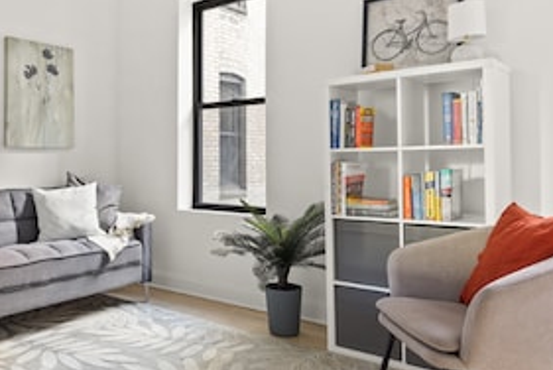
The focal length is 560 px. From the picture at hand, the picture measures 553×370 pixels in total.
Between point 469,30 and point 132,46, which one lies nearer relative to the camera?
point 469,30

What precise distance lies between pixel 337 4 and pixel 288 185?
1202 mm

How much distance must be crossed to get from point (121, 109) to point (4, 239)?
1.73 metres

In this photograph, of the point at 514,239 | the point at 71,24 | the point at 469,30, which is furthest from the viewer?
the point at 71,24

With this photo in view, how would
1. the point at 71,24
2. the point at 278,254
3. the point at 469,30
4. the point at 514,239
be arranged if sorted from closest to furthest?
the point at 514,239 < the point at 469,30 < the point at 278,254 < the point at 71,24

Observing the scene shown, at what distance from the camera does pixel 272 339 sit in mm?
3386

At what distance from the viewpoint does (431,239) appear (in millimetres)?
2935

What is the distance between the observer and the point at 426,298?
2.68 meters

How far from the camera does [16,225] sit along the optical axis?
11.6 feet

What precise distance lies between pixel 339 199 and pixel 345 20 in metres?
1.19

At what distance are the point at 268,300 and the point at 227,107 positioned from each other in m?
1.64

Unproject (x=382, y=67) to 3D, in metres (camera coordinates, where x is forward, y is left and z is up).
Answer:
(3.15, -0.52, 0.62)

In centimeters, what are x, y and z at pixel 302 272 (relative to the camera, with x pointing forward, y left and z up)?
(389, -13, -58)

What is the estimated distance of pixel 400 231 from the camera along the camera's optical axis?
3073 millimetres

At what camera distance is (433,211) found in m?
3.00

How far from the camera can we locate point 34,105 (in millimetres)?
3941

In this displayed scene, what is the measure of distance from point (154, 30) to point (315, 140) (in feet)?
5.80

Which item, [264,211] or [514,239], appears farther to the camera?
[264,211]

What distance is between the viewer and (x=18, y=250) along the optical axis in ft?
10.2

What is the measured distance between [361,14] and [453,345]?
2164 millimetres

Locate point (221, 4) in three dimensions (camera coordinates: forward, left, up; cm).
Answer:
(445, 45, 145)

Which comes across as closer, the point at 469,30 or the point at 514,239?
the point at 514,239

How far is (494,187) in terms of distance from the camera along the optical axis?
290 cm
